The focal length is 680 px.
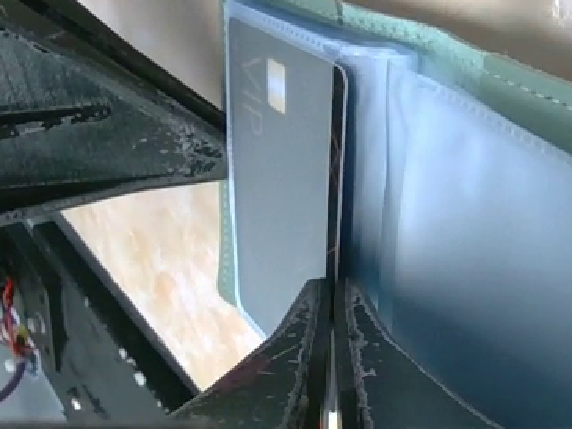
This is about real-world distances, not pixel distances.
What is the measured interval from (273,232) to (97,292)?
232mm

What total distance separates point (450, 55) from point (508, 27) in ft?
0.042

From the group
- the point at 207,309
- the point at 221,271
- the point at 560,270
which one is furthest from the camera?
the point at 207,309

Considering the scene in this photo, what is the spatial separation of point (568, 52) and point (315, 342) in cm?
6.2

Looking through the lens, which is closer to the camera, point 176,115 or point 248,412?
point 248,412

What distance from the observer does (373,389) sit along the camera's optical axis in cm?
8.5

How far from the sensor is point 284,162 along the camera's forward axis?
0.158 m

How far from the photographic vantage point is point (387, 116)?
0.132 m

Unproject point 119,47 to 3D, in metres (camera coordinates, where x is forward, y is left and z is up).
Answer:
(0.181, 0.043, 0.044)

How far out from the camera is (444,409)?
0.260 feet

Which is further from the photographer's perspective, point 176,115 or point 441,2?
point 176,115

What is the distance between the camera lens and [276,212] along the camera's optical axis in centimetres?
16.6

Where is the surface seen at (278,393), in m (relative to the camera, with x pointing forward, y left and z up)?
(0.085, 0.001, -0.022)

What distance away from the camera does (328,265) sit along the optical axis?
0.153m

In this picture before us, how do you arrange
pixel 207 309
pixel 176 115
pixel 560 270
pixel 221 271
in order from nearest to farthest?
pixel 560 270, pixel 176 115, pixel 221 271, pixel 207 309

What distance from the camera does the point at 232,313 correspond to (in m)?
0.234

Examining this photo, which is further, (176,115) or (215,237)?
(215,237)

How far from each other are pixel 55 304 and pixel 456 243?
0.326 m

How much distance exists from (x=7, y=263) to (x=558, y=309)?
15.99 inches

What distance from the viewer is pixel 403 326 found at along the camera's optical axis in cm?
13.9

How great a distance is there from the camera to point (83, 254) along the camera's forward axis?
0.400 metres

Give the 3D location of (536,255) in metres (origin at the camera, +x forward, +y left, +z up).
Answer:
(0.109, -0.042, -0.007)
